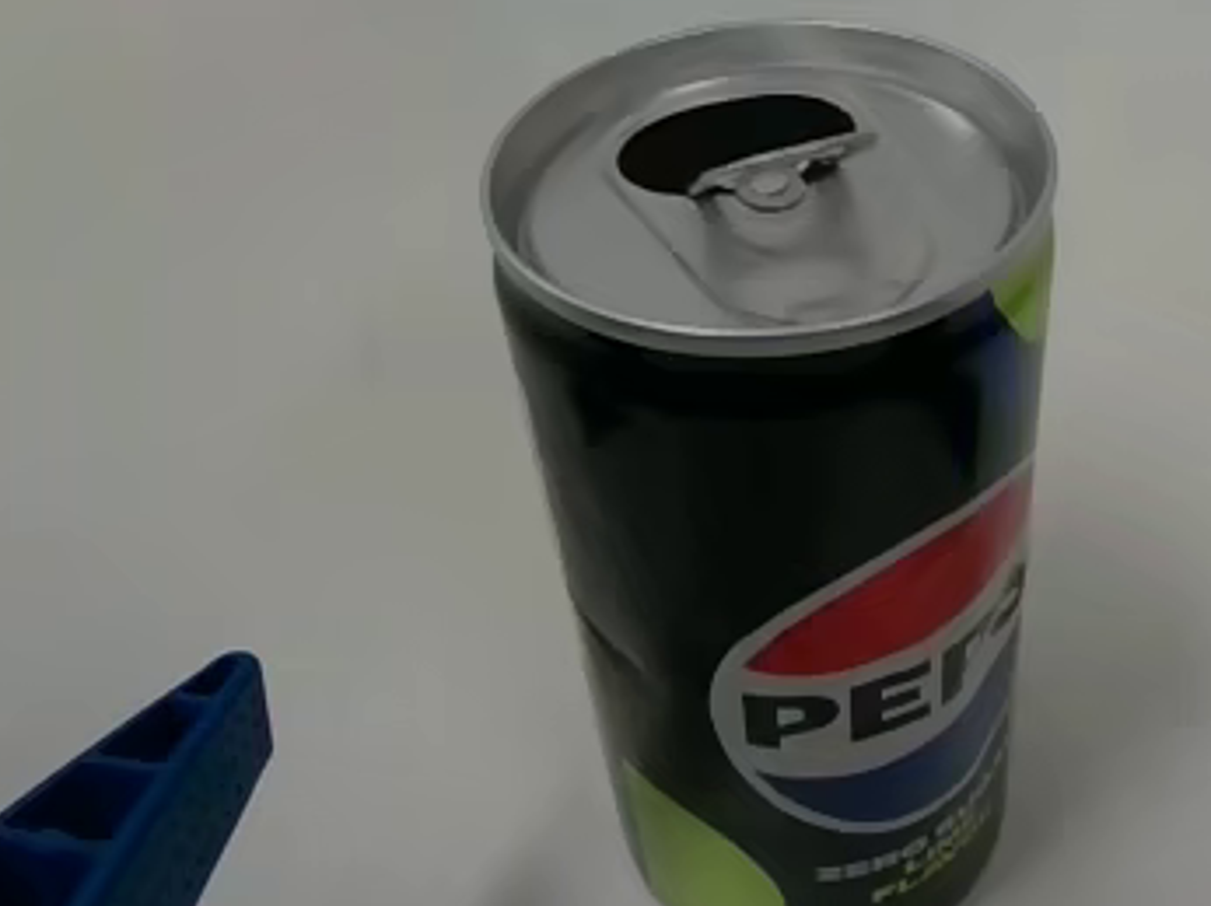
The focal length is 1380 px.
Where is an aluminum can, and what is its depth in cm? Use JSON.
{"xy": [782, 508], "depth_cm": 11.7}
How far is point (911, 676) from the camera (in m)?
0.135
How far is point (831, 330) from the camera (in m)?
0.109
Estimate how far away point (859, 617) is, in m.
0.127
